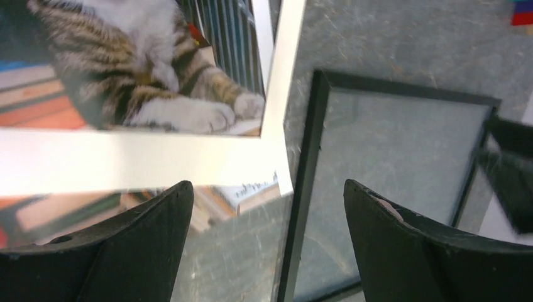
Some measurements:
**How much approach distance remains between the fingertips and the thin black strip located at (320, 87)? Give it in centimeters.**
15.3 centimeters in the pointing direction.

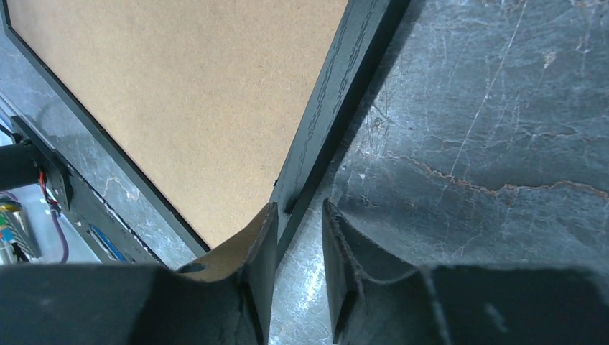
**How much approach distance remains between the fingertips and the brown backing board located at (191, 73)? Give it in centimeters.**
7.6 centimeters in the pointing direction.

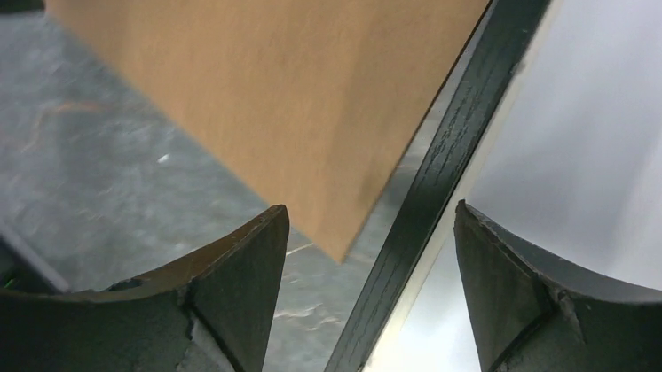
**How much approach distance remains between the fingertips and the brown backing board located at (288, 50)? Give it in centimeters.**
8.6 centimeters in the pointing direction.

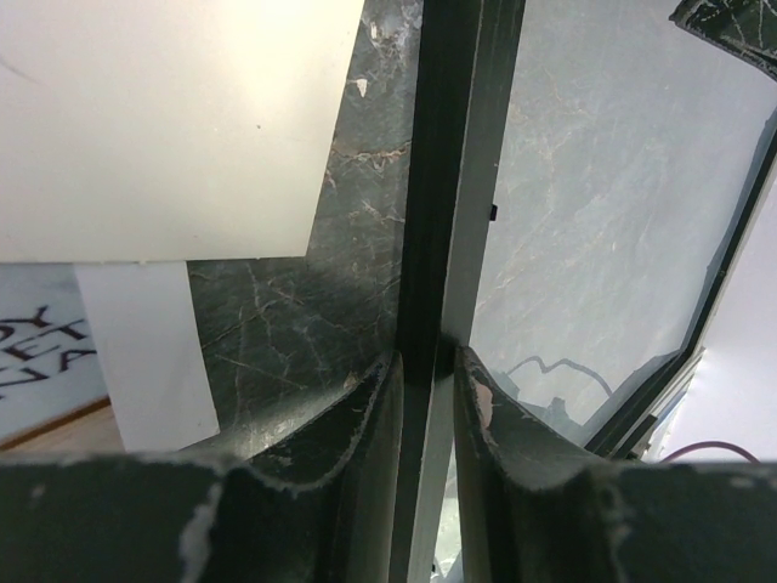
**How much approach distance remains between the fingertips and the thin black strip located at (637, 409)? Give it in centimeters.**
13.9 centimeters in the pointing direction.

